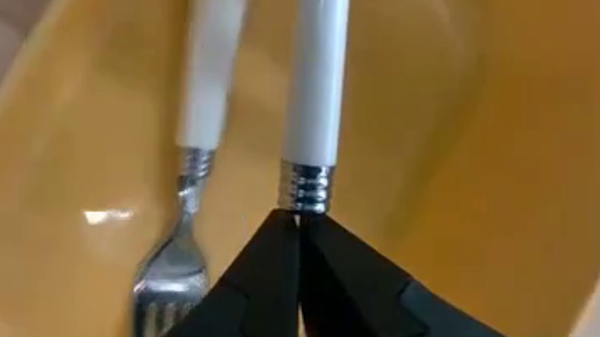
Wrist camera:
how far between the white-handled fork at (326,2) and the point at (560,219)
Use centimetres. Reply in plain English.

Straight-line distance, the white-handled fork at (326,2) to the point at (560,219): 9.9 cm.

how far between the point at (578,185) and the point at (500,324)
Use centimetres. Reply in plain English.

Straight-line distance, the point at (578,185) to the point at (500,324): 4.4 cm.

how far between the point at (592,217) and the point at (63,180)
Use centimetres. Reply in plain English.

Straight-line distance, the point at (592,217) to the point at (63,180): 14.7 cm.

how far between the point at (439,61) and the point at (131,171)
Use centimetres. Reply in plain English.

Straight-line distance, the point at (439,61) to the point at (131,171): 11.4 cm.

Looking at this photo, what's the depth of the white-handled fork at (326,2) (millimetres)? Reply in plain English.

The camera sees the white-handled fork at (326,2) at a depth of 98 mm.

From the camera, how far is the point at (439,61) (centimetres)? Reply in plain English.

Relative to the camera, the point at (439,61) sits at a depth of 19.9 cm.

